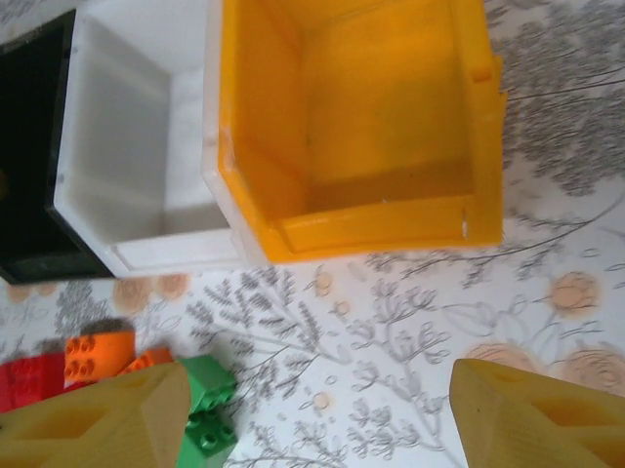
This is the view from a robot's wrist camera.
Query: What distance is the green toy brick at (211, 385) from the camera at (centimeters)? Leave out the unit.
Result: 22.4
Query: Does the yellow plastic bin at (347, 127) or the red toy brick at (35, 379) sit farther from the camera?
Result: red toy brick
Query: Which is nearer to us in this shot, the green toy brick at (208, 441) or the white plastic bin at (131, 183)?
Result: green toy brick
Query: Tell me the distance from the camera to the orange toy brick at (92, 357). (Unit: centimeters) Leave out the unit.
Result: 27.3
